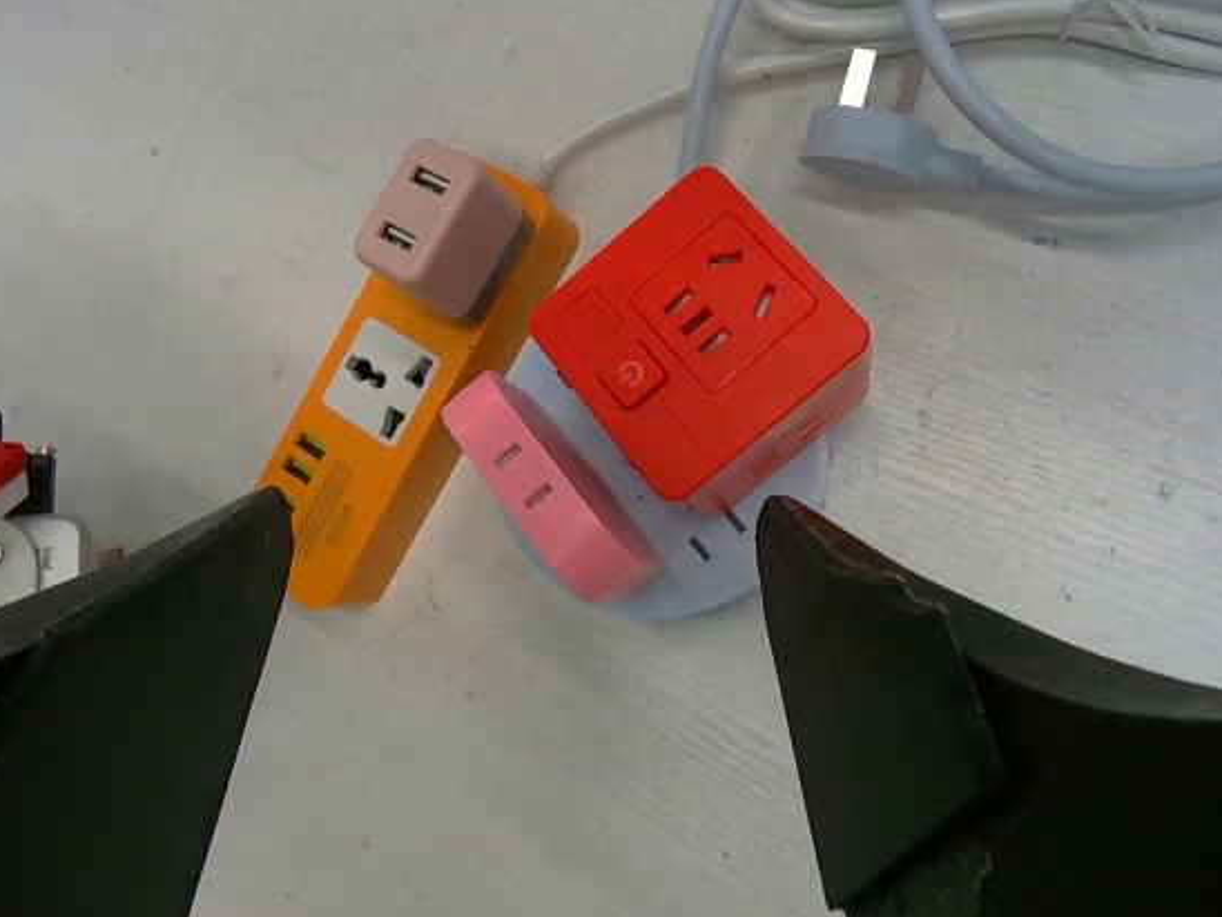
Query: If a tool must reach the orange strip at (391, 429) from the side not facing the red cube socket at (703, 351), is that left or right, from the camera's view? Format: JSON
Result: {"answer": "left"}
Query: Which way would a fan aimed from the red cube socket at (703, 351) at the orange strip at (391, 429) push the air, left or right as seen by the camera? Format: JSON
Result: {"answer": "left"}
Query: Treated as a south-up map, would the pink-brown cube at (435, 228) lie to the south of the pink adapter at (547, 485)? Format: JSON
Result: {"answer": "yes"}
